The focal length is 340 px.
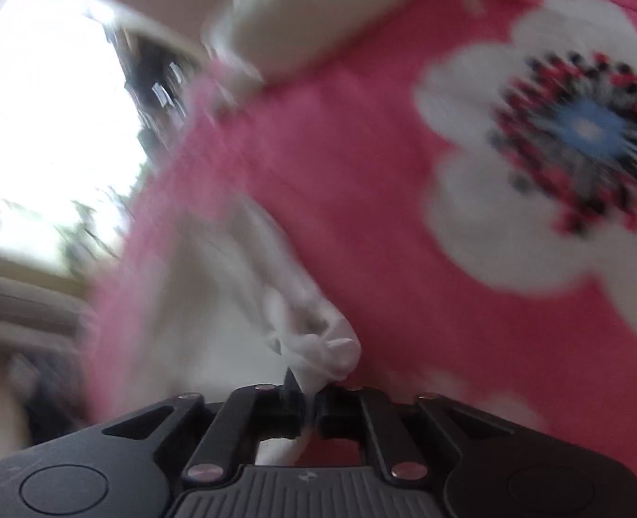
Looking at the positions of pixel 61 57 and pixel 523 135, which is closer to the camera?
pixel 523 135

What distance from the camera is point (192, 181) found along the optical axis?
0.512 metres

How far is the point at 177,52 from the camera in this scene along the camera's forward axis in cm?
158.7

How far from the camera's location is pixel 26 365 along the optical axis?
613 mm

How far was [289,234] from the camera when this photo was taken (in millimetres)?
285

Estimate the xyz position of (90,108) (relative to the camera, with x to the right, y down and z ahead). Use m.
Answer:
(-2.002, -1.386, 2.415)

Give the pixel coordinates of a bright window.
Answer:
(40, 107)

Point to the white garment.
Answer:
[311, 337]

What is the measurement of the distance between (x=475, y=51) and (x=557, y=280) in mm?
176

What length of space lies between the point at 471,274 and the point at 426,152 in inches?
3.50

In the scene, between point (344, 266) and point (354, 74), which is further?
point (354, 74)

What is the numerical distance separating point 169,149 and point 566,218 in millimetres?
781

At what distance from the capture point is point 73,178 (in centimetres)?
263.3

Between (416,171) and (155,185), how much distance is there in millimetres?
650

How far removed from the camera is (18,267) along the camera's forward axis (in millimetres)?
1505

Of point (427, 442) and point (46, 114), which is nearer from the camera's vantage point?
point (427, 442)

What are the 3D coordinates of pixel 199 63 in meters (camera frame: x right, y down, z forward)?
(-0.647, -1.096, 1.644)

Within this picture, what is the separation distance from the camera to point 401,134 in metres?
0.232

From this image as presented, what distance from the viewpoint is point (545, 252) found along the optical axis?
144 mm
